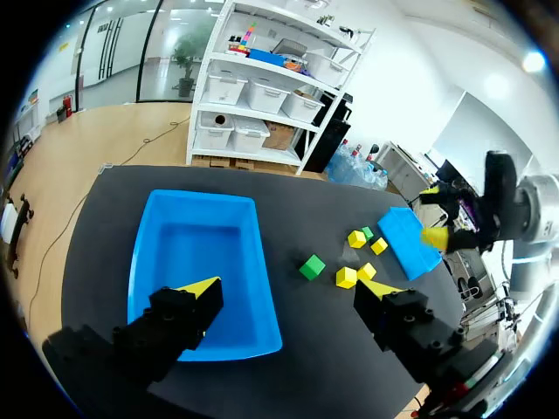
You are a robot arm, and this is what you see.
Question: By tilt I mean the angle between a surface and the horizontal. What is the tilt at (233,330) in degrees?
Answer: 1

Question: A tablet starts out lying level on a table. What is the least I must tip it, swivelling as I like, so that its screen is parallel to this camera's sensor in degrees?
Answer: 48

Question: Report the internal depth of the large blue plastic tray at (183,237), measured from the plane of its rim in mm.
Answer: 67

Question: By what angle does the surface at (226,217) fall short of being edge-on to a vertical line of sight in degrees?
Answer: 2

